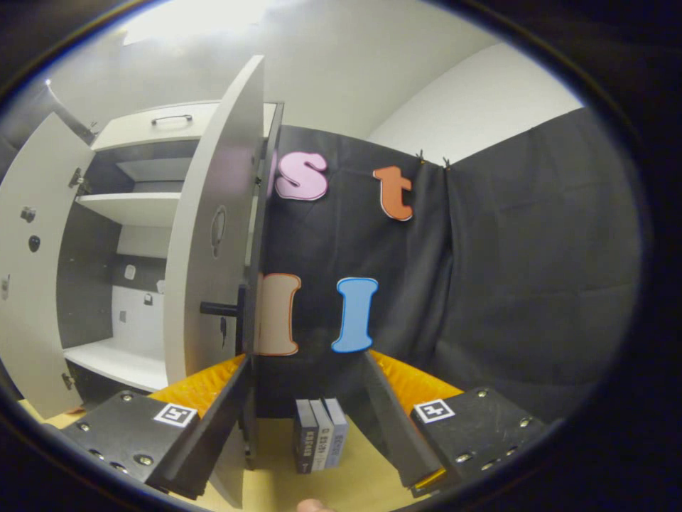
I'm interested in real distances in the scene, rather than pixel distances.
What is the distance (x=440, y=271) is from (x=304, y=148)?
2.604 feet

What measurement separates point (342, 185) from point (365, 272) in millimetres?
384

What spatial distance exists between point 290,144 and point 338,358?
0.983 m

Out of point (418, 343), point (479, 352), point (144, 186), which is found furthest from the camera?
point (418, 343)

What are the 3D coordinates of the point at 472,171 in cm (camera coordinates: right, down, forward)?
(60.4, -41.7, 82.7)

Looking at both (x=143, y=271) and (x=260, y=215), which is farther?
(x=143, y=271)

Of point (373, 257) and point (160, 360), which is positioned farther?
point (373, 257)

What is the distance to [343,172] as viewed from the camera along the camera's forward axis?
85.0 centimetres

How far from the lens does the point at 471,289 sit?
0.791 meters

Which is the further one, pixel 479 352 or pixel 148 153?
pixel 479 352

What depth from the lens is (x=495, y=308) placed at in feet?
2.218

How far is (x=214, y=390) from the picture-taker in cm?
8.6

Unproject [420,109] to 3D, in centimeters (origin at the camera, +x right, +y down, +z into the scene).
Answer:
(61.5, -115.2, 122.3)

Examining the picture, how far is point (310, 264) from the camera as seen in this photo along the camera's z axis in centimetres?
78.0

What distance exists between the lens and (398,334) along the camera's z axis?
2.757 feet

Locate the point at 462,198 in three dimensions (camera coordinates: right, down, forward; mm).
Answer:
(548, -287, 880)

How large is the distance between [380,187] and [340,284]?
1.530ft

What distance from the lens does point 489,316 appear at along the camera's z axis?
69.4 cm

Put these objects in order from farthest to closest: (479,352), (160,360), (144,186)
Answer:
(479,352)
(144,186)
(160,360)

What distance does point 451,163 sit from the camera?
3.205 feet

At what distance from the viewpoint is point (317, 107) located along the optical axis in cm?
146.0

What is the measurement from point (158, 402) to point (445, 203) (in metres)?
1.095

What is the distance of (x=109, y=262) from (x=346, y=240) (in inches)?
32.57
